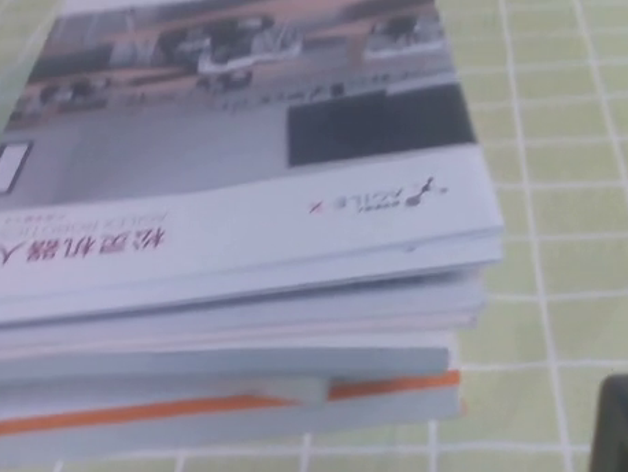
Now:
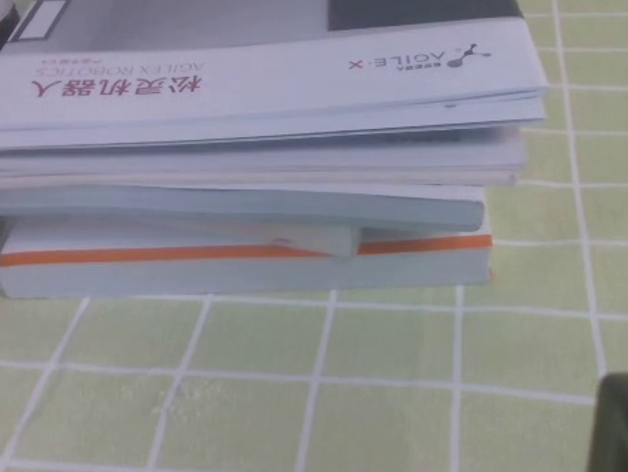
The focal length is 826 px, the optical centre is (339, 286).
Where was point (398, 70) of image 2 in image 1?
[358, 212]
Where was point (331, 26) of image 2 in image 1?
[291, 161]
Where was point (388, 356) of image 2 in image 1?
out of view
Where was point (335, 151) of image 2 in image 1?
[298, 305]
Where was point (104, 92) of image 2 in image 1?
[69, 253]
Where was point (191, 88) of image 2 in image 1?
[155, 243]
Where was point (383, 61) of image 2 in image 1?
[343, 201]
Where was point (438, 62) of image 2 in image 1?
[396, 200]
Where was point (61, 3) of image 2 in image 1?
[23, 148]
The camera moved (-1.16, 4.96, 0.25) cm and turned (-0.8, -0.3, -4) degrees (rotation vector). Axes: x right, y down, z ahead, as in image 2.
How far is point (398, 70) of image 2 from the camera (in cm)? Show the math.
Same point in image 1: (358, 212)
Lens distortion: small
Corrected for the turn = (358, 212) rotated by (0.8, 0.3, 4) degrees = (368, 202)
Shift in y = 202 - 70 = 132 px
Pixels from centre = 202 - 286 = -84 px
Depth = (focal length × move down - pixels from centre × move ahead) / shift = (826 × 4.96 - (-84) × 0.25) / 132 = (4096.96 - (-21)) / 132 = 4117.96 / 132 = 31.2 cm
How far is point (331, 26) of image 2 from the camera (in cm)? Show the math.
Same point in image 1: (291, 161)
Lens distortion: small
Corrected for the turn = (291, 161) rotated by (0.8, 0.3, 4) degrees = (304, 146)
Shift in y = 146 - 26 = 120 px
Pixels from centre = 146 - 286 = -140 px
Depth = (focal length × move down - pixels from centre × move ahead) / shift = (826 × 4.96 - (-140) × 0.25) / 120 = (4096.96 - (-35)) / 120 = 4131.96 / 120 = 34.4 cm
